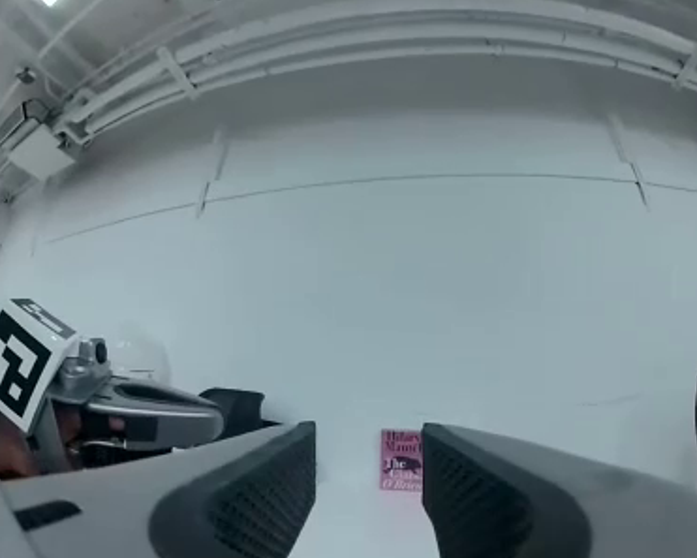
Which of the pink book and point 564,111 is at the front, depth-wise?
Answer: pink book
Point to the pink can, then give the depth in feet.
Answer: No pink can in this image
